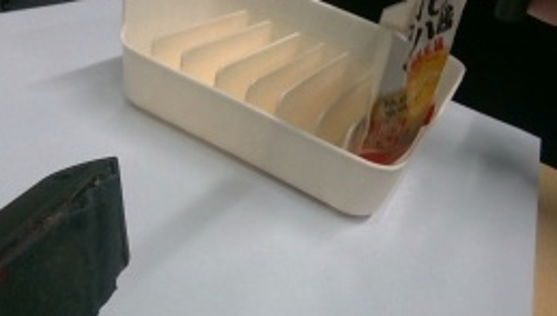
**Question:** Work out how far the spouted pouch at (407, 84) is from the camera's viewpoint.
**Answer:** The spouted pouch at (407, 84) sits about 10.6in away.

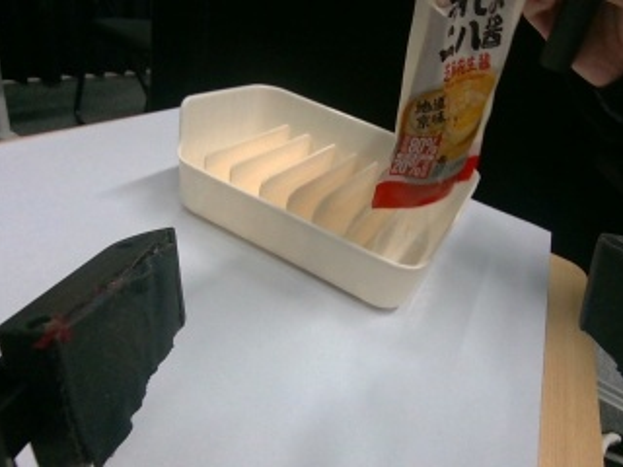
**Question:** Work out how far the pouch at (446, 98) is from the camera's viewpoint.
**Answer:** The pouch at (446, 98) sits about 9.6in away.

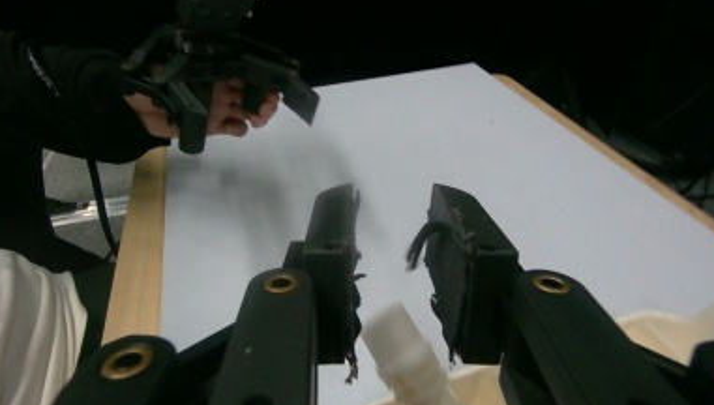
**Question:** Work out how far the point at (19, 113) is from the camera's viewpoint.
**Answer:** The point at (19, 113) sits about 15.3in away.

